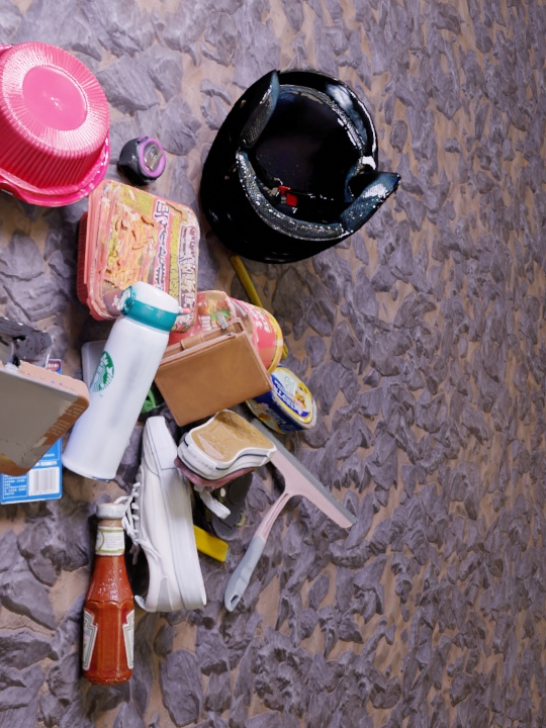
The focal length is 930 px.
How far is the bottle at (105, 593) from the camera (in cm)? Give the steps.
Edges: (108, 503), (107, 685)
Actual size across the line of sight ≈ 21.4 cm
Apparent size = √((108 − 107)² + (685 − 503)²) = 182 px
Depth = focal length × actual size / apparent size = 930 × 21.4 / 182 = 109.4 cm
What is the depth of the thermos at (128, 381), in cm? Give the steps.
Edges: (157, 287), (83, 477)
Actual size across the line of sight ≈ 23.1 cm
Apparent size = √((157 − 83)² + (477 − 287)²) = 204 px
Depth = focal length × actual size / apparent size = 930 × 23.1 / 204 = 105.3 cm
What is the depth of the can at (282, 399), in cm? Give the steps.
Edges: (270, 377), (317, 417)
Actual size across the line of sight ≈ 9.2 cm
Apparent size = √((317 − 270)² + (417 − 377)²) = 62 px
Depth = focal length × actual size / apparent size = 930 × 9.2 / 62 = 138.0 cm
